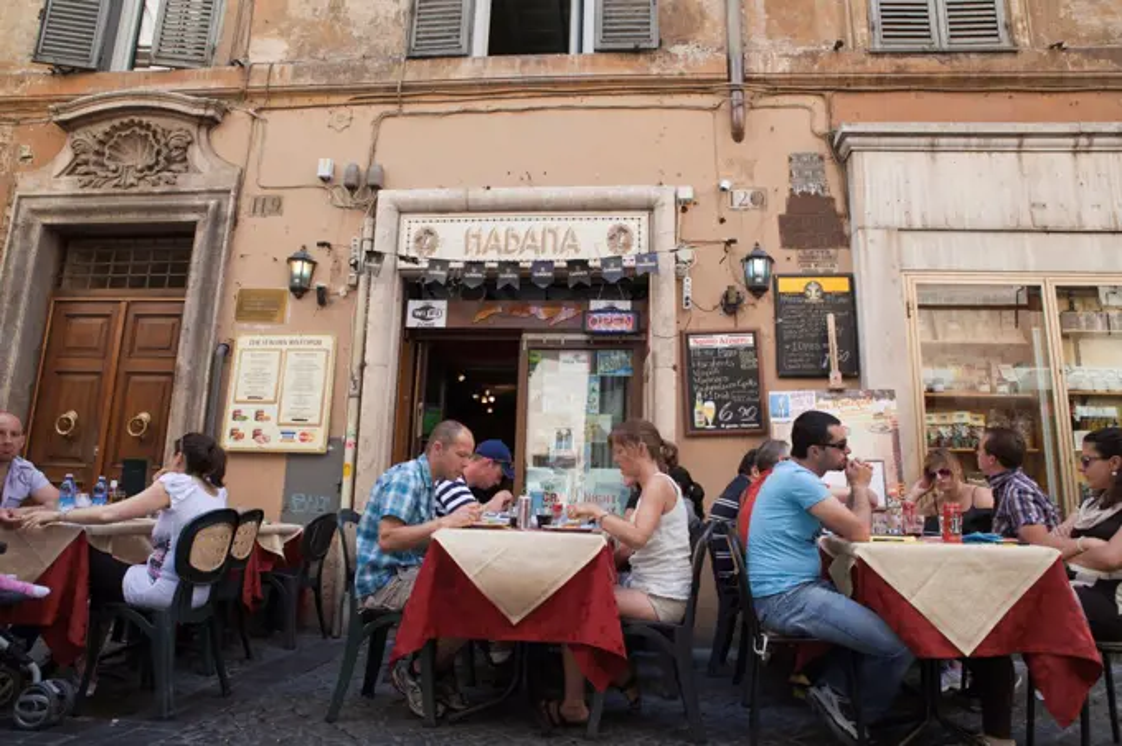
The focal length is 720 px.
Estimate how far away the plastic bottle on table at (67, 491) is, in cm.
468.0
